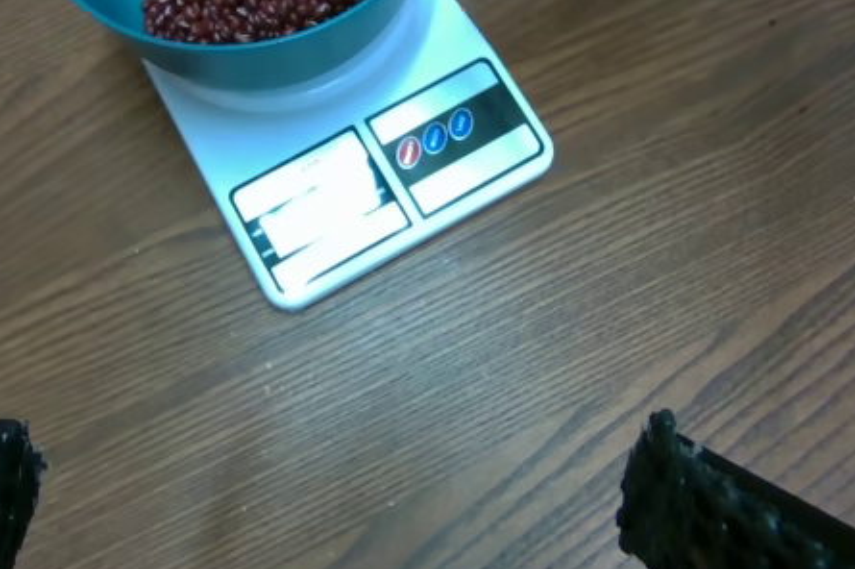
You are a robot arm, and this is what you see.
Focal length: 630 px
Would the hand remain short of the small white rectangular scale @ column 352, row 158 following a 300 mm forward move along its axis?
nope

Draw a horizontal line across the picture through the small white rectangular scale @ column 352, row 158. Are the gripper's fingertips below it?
yep

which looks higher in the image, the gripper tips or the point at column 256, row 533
the gripper tips

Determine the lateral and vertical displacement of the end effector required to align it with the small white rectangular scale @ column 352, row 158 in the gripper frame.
right by 6 mm and down by 24 mm

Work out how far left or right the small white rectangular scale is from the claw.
right by 6 mm

